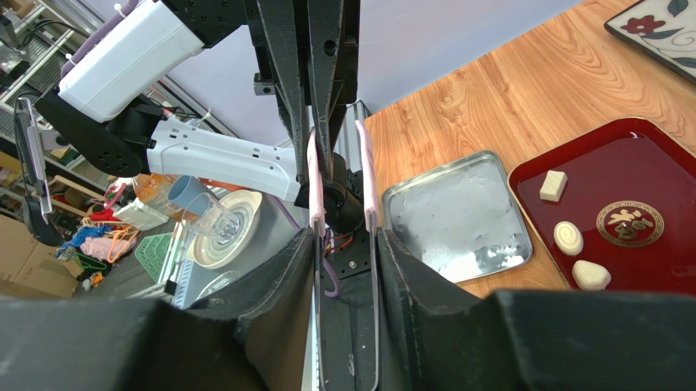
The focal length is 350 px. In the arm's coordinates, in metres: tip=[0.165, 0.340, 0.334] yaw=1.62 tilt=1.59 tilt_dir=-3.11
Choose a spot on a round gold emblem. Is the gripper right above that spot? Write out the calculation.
Round gold emblem: pixel (629, 220)
Spot straight below the gripper: (503, 385)
Error right in the image ≈ 0.171 m
Error up in the image ≈ 0.136 m
Image right, in the arm's axes = (cos(yaw), sin(yaw)) = (cos(1.62), sin(1.62)) = (-0.049, 0.999)
Image up, in the arm's axes = (-sin(yaw), cos(yaw)) = (-0.999, -0.049)
Move = error right × image right + error up × image up = 0.171 × (-0.049, 0.999) + 0.136 × (-0.999, -0.049) = (-0.144, 0.164) m
Target = tip + move = (0.165, 0.340) + (-0.144, 0.164) = (0.021, 0.504) m
Distance to move = √((-0.144)² + 0.164²) = 0.218 m
Lined up (within 0.02 m)? 0.218 ≥ 0.02, so no
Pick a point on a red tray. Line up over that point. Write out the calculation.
Red tray: pixel (627, 164)
Spot straight below the gripper: (503, 385)
Error right in the image ≈ 0.200 m
Error up in the image ≈ 0.202 m
Image right, in the arm's axes = (cos(yaw), sin(yaw)) = (cos(1.62), sin(1.62)) = (-0.049, 0.999)
Image up, in the arm's axes = (-sin(yaw), cos(yaw)) = (-0.999, -0.049)
Move = error right × image right + error up × image up = 0.200 × (-0.049, 0.999) + 0.202 × (-0.999, -0.049) = (-0.212, 0.190) m
Target = tip + move = (0.165, 0.340) + (-0.212, 0.190) = (-0.047, 0.530) m
Distance to move = √((-0.212)² + 0.190²) = 0.285 m
Already lined up (within 0.02 m)? 0.285 ≥ 0.02, so no
